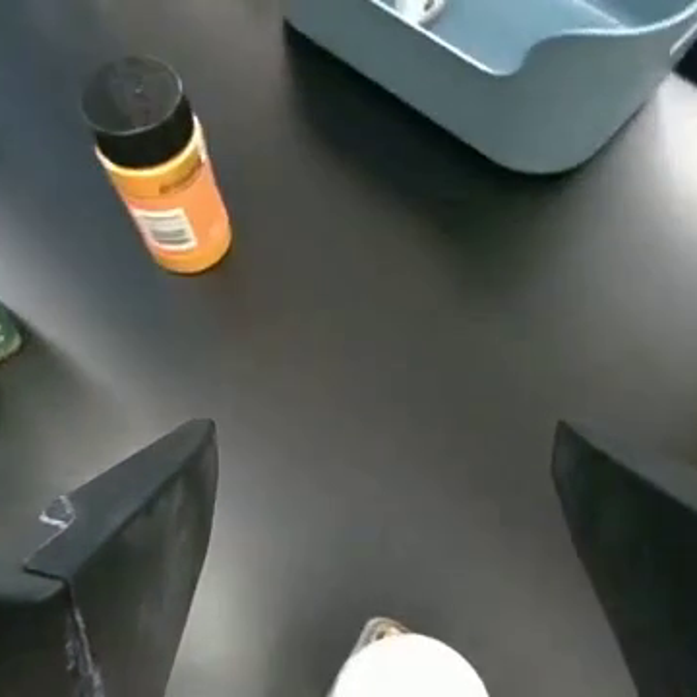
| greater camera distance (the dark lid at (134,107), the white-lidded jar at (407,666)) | The dark lid. |
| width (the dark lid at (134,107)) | 3.9cm. |
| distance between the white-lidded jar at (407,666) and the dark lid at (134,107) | 23.0cm. |
